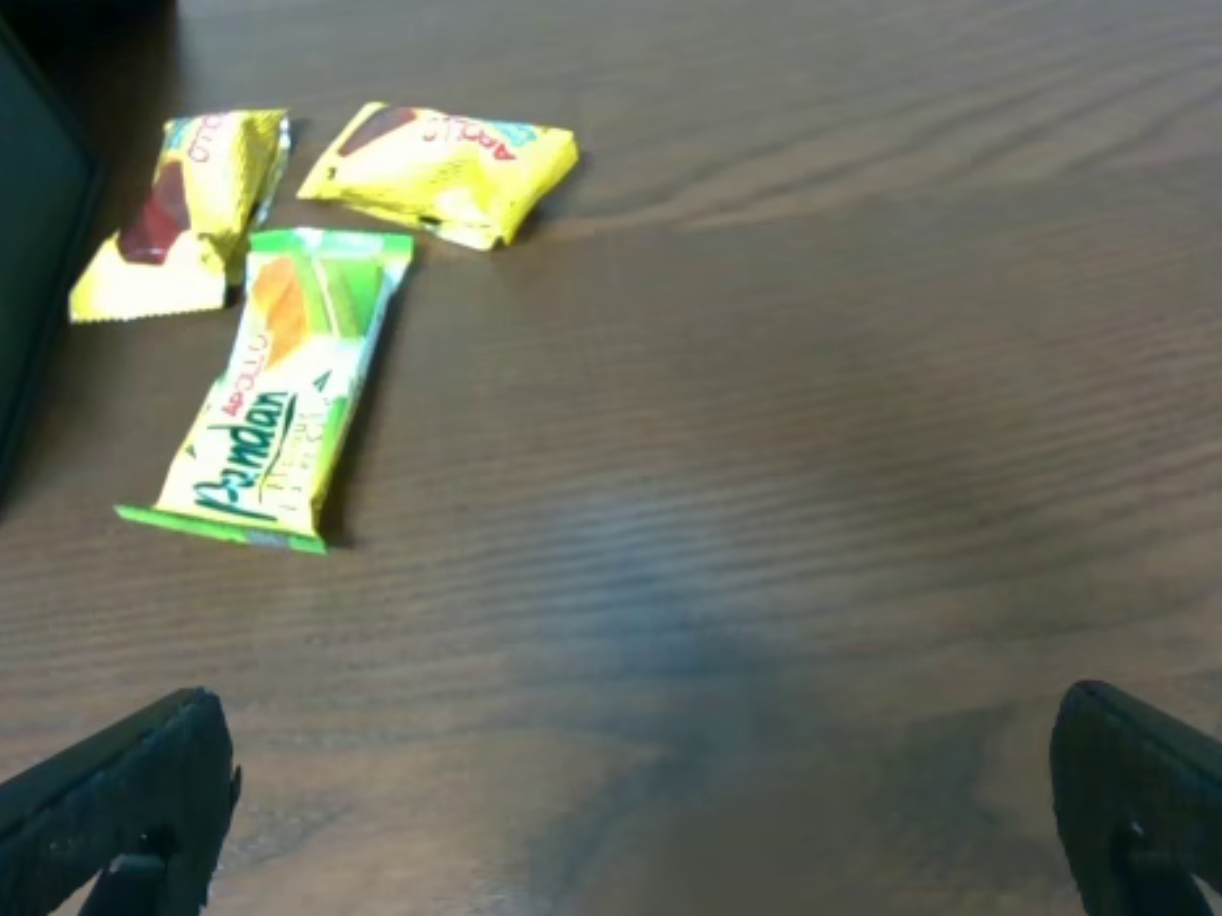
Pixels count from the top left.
Input: Give your best guess for how wide the yellow packet at pixel <440, 171> is. Measure in centimeters.
Output: 3.9
Input: which is nearer, the yellow packet at pixel <440, 171> or the green packet at pixel <244, 493>
Output: green packet
Input: From the yellow packet at pixel <440, 171>, how far is the green packet at pixel <244, 493> in centimeters?
Output: 13.2
